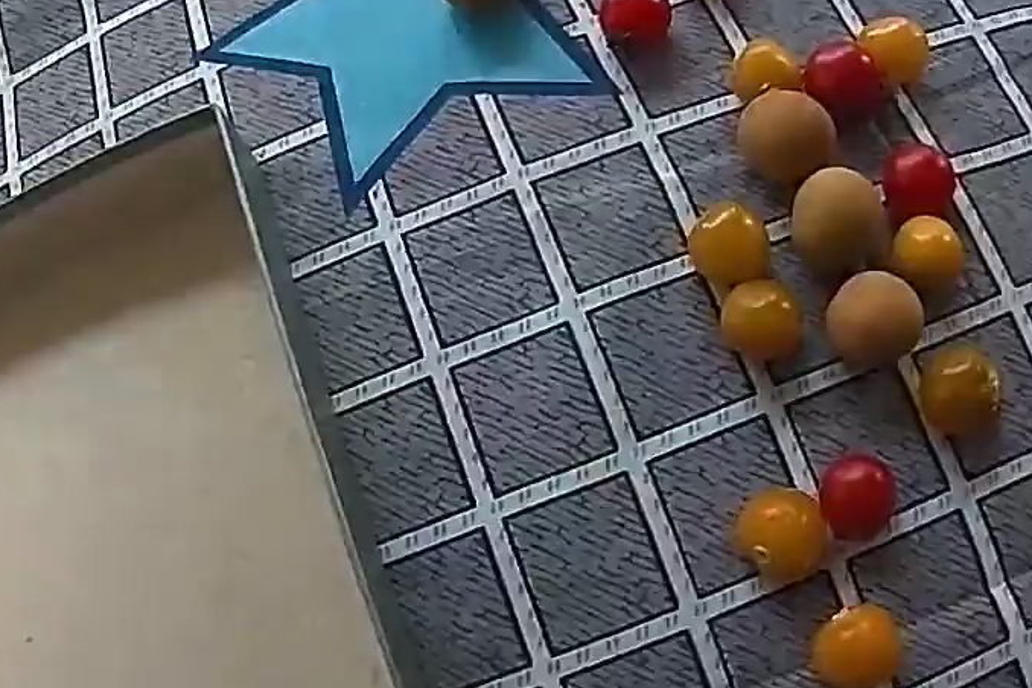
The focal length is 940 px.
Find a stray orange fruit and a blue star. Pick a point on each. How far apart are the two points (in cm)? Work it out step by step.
Stray orange fruit: at (777, 527), depth ≈ 21.9 cm
Blue star: at (370, 25), depth ≈ 27.9 cm
Gap in the image plane ≈ 19.2 cm
Depth gap = 27.9 − 21.9 = 6.0 cm
Total distance = √(gap in the image plane² + depth gap²) = √(19.2² + 6.0²) = 20.1 cm
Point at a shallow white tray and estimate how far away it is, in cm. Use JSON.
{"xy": [41, 486], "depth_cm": 25.9}
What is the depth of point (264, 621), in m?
0.243
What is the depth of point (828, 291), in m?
0.245
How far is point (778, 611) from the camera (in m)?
0.230
